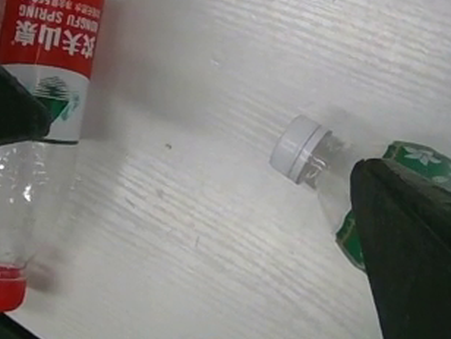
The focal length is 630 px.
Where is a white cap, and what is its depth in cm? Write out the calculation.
Location: (299, 141)
Edges: (282, 172), (312, 121)
Size in pixels = √((312 − 282)² + (172 − 121)²) = 59 px
True size ≈ 2.8 cm
Depth = focal length × true size ÷ size in pixels = 630 × 2.8 ÷ 59 = 29.9 cm
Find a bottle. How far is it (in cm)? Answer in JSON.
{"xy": [49, 2], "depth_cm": 34.2}
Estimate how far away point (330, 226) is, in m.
0.332
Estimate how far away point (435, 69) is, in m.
0.320
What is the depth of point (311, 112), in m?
0.341
